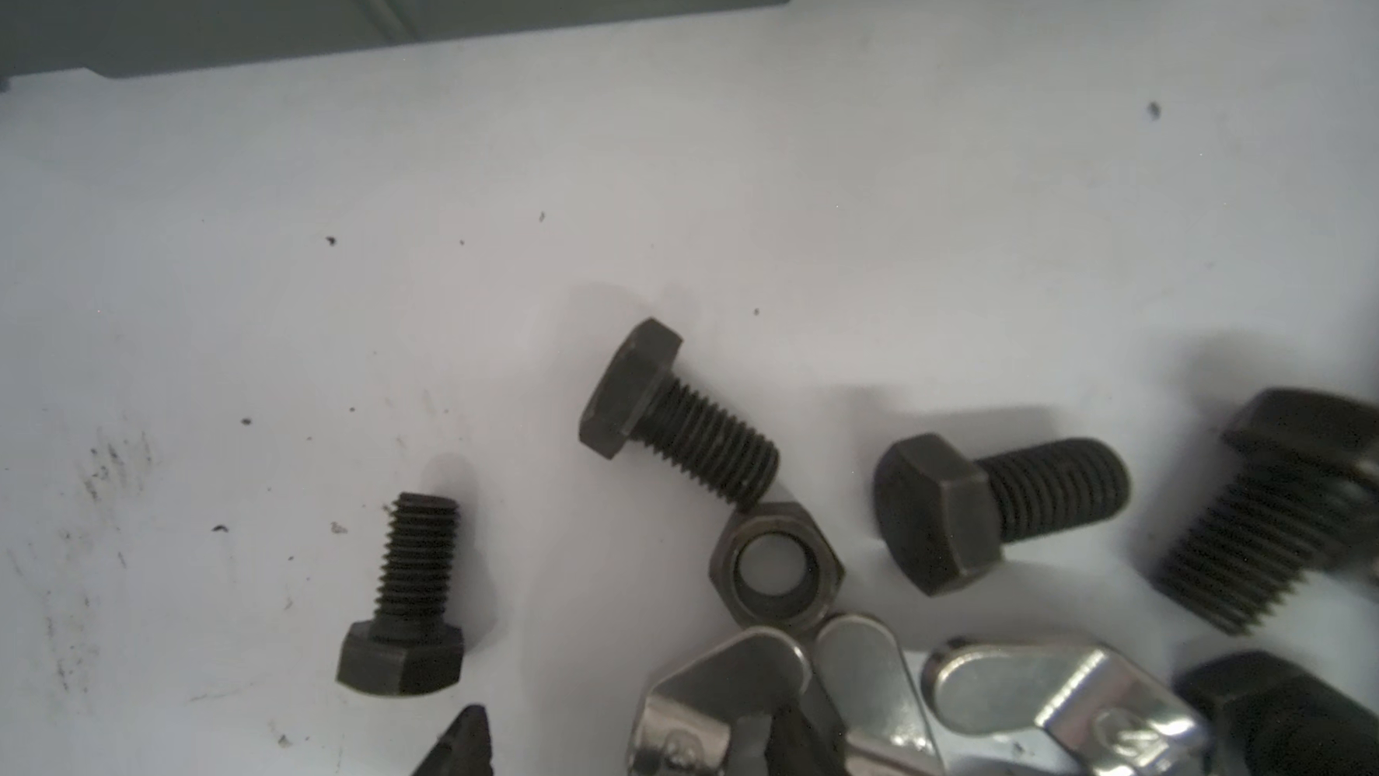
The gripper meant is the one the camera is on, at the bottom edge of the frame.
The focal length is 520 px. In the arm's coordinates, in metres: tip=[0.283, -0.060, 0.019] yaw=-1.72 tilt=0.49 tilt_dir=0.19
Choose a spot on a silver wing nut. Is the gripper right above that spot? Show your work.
Silver wing nut: pixel (692, 745)
Spot straight below the gripper: (627, 742)
Gap right in the picture ≈ 0.012 m
Gap up in the picture ≈ 0.002 m
Picture right, in the arm's axes = (cos(yaw), sin(yaw)) = (cos(-1.72), sin(-1.72)) = (-0.149, -0.989)
Picture up, in the arm's axes = (-sin(yaw), cos(yaw)) = (0.989, -0.149)
Move = gap right × picture right + gap up × picture up = 0.012 × (-0.149, -0.989) + 0.002 × (0.989, -0.149) = (0.000, -0.012) m
Goal = tip + move = (0.283, -0.060) + (0.000, -0.012) = (0.283, -0.072) m
Distance to move = √(0.000² + (-0.012)²) = 0.012 m
Lined up (within 0.02 m)? 0.012 < 0.02, so yes
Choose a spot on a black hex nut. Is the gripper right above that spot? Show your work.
Black hex nut: pixel (777, 564)
Spot straight below the gripper: (627, 742)
Gap right in the picture ≈ 0.027 m
Gap up in the picture ≈ 0.028 m
Picture right, in the arm's axes = (cos(yaw), sin(yaw)) = (cos(-1.72), sin(-1.72)) = (-0.149, -0.989)
Picture up, in the arm's axes = (-sin(yaw), cos(yaw)) = (0.989, -0.149)
Move = gap right × picture right + gap up × picture up = 0.027 × (-0.149, -0.989) + 0.028 × (0.989, -0.149) = (0.024, -0.031) m
Goal = tip + move = (0.283, -0.060) + (0.024, -0.031) = (0.307, -0.091) m
Distance to move = √(0.024² + (-0.031)²) = 0.039 m
Lined up (within 0.02 m)? 0.039 ≥ 0.02, so no
